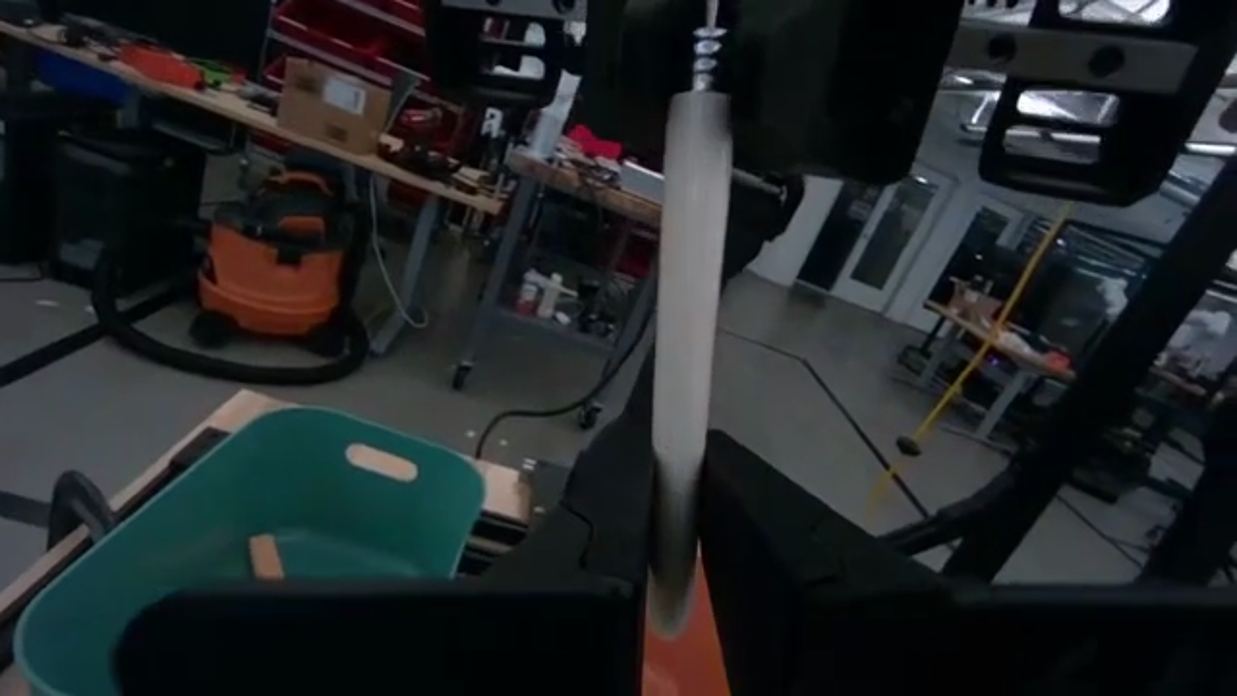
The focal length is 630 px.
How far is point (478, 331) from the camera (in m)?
2.703
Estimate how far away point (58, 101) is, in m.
2.349
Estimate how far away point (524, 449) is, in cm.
241.3
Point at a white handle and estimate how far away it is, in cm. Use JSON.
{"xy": [665, 553], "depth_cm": 9.8}
